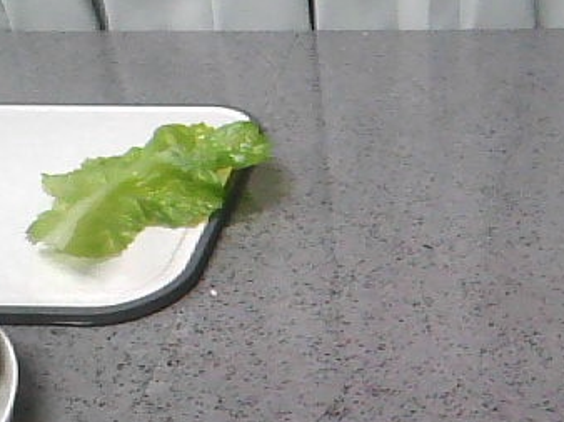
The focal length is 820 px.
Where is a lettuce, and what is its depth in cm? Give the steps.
Position in the image: (147, 184)
Opposite edges: (28, 235), (267, 140)
Apparent size = √((267 − 28)² + (235 − 140)²) = 257 px
Physical size ≈ 14.6 cm
Depth = focal length × physical size / apparent size = 820 × 14.6 / 257 = 46.6 cm
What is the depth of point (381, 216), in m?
0.48
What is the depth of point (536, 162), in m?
0.53
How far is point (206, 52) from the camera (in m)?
0.72
